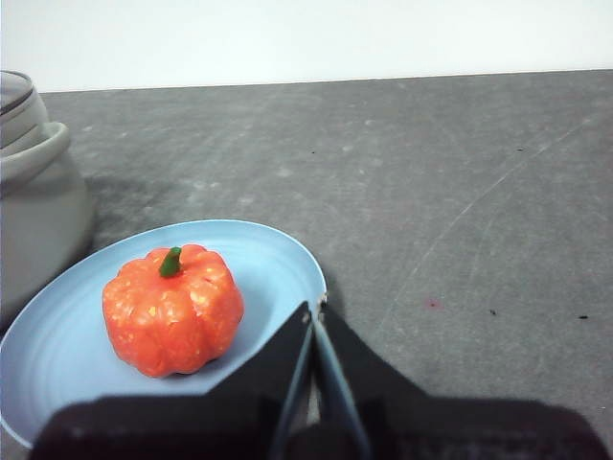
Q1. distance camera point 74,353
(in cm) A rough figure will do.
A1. approximately 28 centimetres

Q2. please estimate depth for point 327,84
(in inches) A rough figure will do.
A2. approximately 29 inches

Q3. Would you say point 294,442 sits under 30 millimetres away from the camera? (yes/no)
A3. no

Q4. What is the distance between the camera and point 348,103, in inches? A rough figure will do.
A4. approximately 25 inches

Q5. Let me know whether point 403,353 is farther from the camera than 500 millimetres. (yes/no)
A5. no

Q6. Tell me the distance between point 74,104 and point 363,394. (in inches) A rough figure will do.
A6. approximately 34 inches

